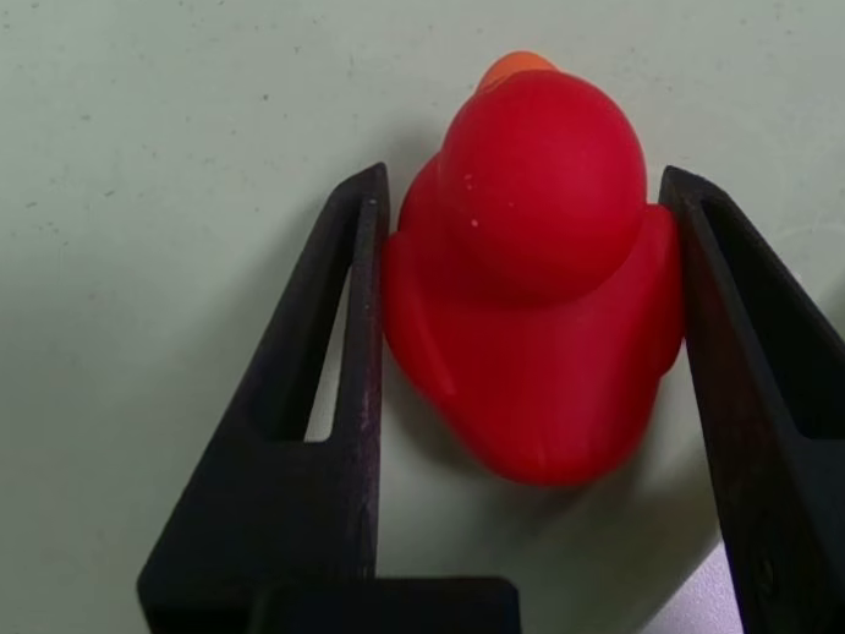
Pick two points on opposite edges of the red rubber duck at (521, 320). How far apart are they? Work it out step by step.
Actual size ~ 4.7 cm
Opposite edges: (462, 439), (623, 116)
Apparent size = sqrt((623 - 462)**2 + (439 - 116)**2) = 361 px
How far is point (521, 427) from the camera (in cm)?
10.1
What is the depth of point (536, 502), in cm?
12.2
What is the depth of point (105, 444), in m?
0.119
